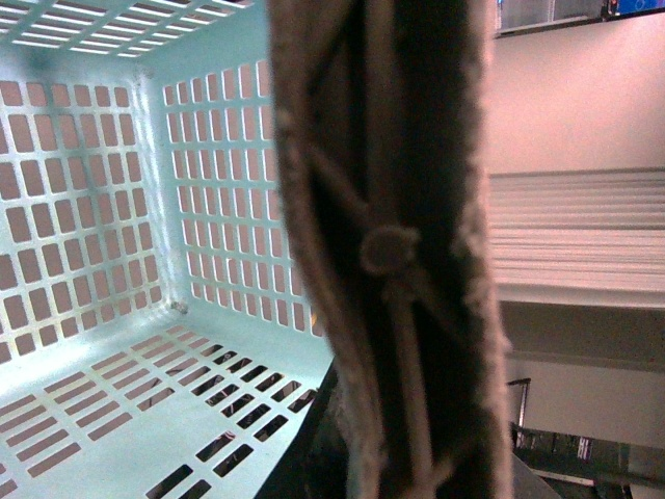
### What's the range from the camera to point (61, 18)? Answer in millimetres. Reply in plain English.
205 millimetres, roughly.

### How far is point (151, 450) from me, looking through this camera? Answer in millimetres. Reply in plain English.
About 232 millimetres.

### I'm trying to figure out if point (25, 49) or point (185, 180) is closer to the camera. Which? Reply in plain English.
It looks like point (25, 49) is nearer.

### Estimate the camera's range to point (65, 274). Answer in millimetres. Reply in plain English.
284 millimetres or so.

### Point (24, 373) is less than 400 millimetres from camera, true?
yes

